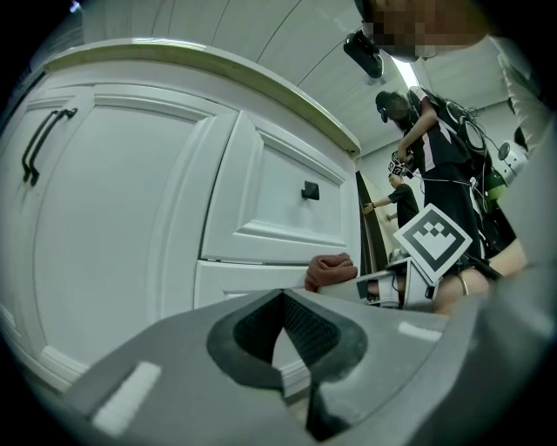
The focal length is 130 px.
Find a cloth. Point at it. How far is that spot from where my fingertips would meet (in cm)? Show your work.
Where the fingertips would meet: at (287, 283), depth: about 11.0 cm
Cloth: at (331, 272), depth: about 15.9 cm
Forward = object depth - fingertip depth = 15.9 - 11.0 = 4.9 cm
Right of the fingertips: about 6.0 cm
Down from the fingertips: about 1.1 cm
Total distance = sqrt(forward^2 + right^2 + down^2) = sqrt(4.9^2 + 6.0^2 + 1.1^2) = 7.8 cm
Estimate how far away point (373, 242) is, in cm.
146.0
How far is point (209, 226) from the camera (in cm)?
13.0
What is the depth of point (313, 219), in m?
0.223
